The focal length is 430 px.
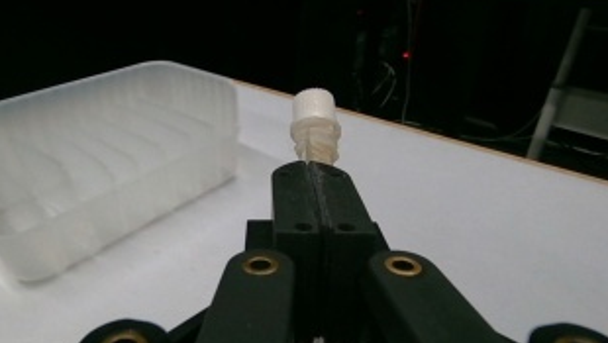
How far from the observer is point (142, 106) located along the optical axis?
0.442m

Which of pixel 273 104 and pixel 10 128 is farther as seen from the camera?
pixel 273 104

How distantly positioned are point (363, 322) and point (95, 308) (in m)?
0.249

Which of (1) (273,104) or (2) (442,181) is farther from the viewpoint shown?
(1) (273,104)

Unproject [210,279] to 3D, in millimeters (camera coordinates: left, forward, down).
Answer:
(66, 296, 77)

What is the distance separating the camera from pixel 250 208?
14.59 inches

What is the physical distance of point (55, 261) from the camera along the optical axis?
11.31 inches

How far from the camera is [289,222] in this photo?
0.083m

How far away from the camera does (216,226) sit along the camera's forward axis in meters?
0.349

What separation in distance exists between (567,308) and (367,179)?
190mm

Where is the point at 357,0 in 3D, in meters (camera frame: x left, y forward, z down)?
(-0.191, 1.569, -0.615)

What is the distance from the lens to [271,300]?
6.3cm

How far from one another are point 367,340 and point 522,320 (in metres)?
0.243

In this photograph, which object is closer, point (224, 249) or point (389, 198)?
point (224, 249)

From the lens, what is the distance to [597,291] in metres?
0.302

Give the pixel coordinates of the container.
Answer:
[81,153]

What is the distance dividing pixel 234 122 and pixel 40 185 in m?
0.187

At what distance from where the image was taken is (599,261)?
326 millimetres

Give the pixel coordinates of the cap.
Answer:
(314,104)
